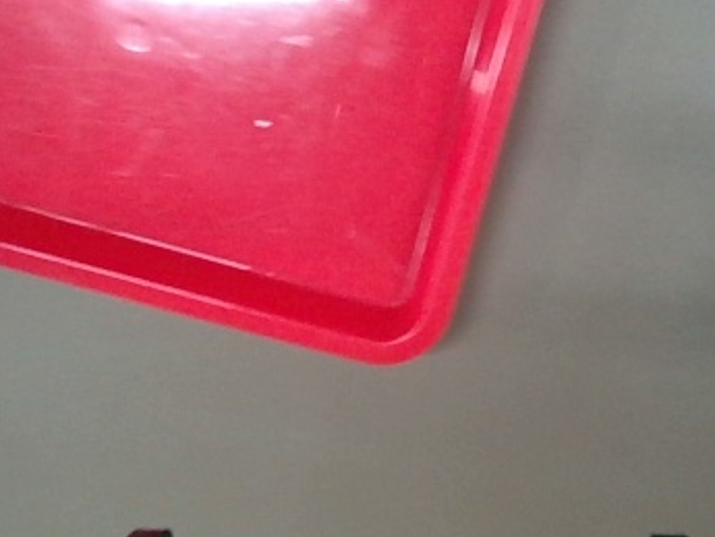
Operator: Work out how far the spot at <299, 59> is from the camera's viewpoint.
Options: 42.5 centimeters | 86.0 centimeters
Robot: 42.5 centimeters
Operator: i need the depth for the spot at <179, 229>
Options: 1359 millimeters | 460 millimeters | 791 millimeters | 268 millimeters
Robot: 460 millimeters
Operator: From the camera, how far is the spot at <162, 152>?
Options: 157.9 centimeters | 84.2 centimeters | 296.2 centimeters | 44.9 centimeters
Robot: 44.9 centimeters
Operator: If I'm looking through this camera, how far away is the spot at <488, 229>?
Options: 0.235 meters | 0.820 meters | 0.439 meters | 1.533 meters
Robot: 0.439 meters
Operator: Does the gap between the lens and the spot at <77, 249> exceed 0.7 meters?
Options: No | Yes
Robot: No
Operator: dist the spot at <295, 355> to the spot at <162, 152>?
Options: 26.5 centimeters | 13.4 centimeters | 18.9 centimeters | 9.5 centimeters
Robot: 13.4 centimeters
